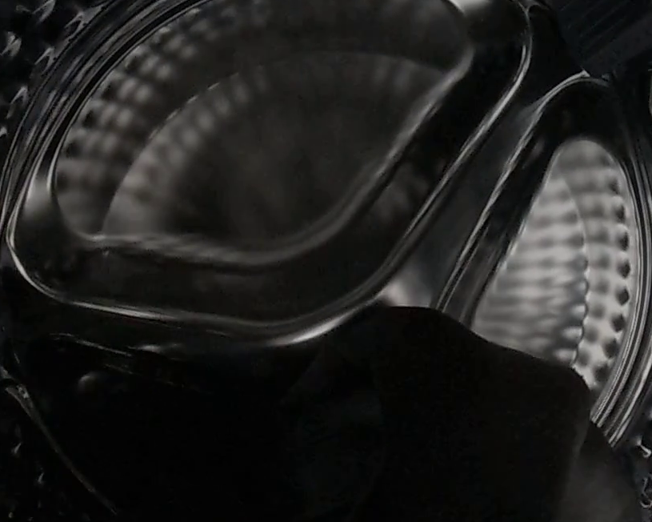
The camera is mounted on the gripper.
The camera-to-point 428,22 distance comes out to 23.6 cm.
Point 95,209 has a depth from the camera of 26.6 cm.
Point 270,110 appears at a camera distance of 25.6 cm.
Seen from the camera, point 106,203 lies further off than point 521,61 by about 3.8 cm.
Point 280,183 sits 24.9 cm from the camera.
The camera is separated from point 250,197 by 25.0 cm.
